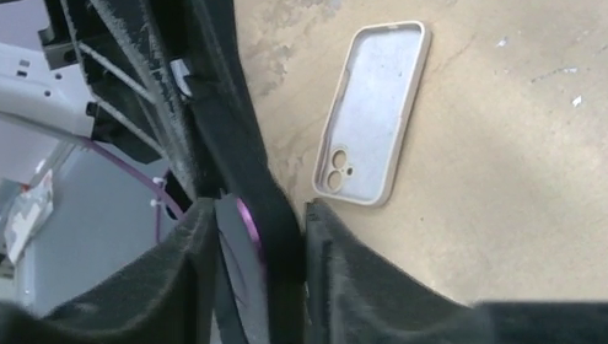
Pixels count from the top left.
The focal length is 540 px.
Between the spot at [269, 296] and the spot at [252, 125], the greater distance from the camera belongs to the spot at [252, 125].
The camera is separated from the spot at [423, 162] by 395 mm.
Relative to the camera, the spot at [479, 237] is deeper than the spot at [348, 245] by 242 mm.
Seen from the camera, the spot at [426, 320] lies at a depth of 70 mm.
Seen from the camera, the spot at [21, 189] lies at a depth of 1113 mm.
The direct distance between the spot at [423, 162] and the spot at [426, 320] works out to 334 mm.
